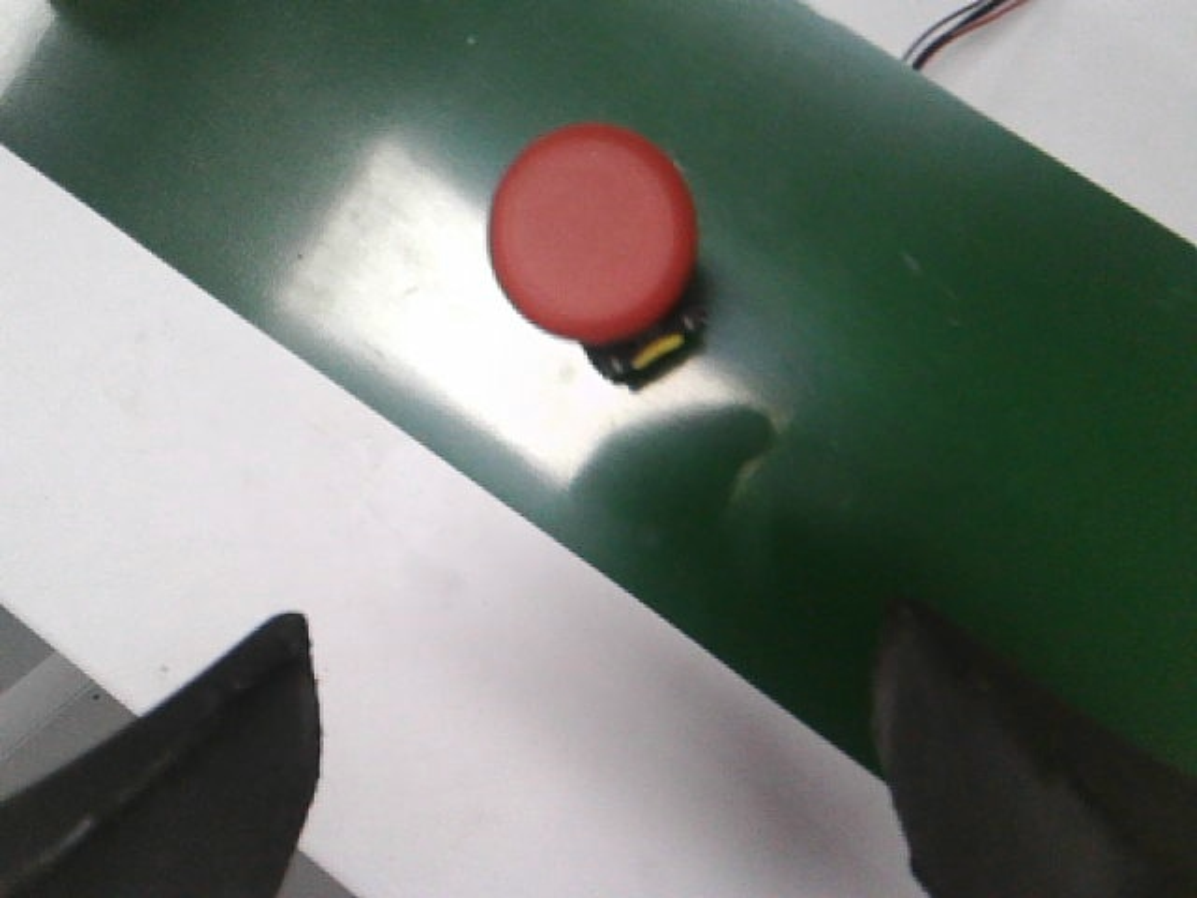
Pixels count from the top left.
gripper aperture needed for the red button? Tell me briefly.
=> In reality, the red button is 3.7 cm wide.
